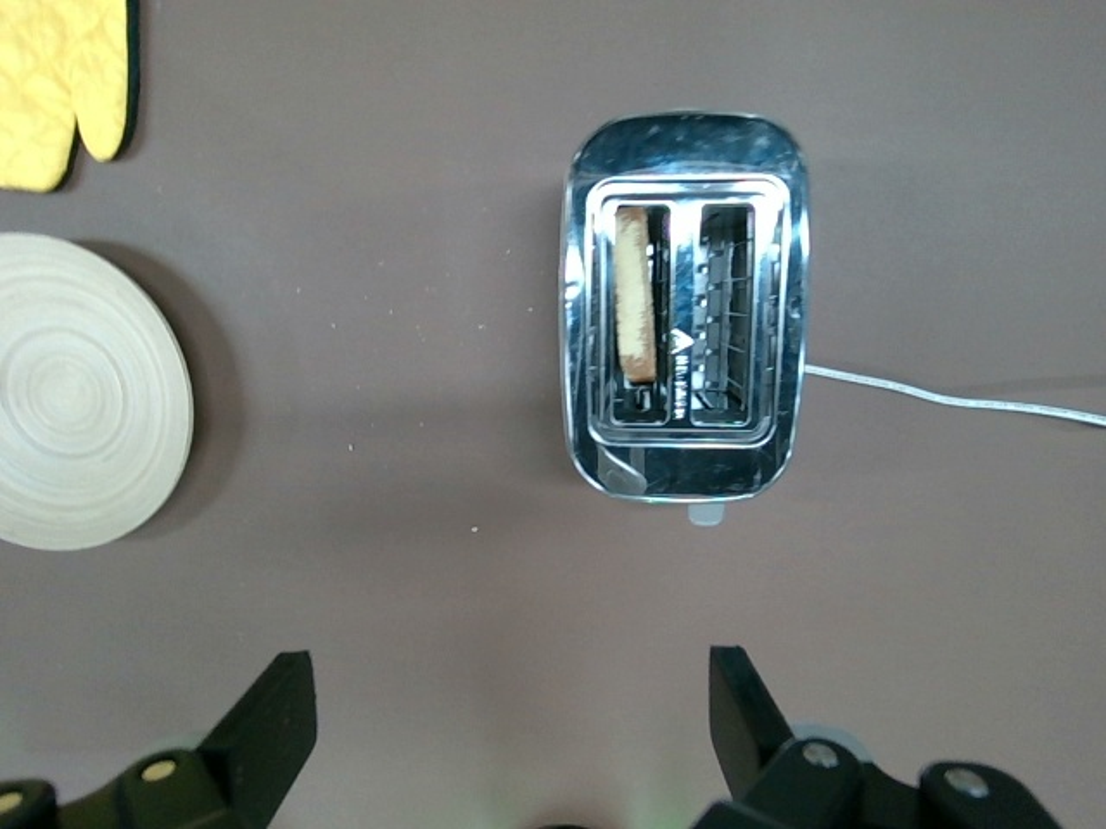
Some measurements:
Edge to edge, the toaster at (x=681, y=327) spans 154 mm.
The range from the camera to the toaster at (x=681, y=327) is 426 mm.
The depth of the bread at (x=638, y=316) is 398 mm.
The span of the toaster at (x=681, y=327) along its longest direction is 244 mm.
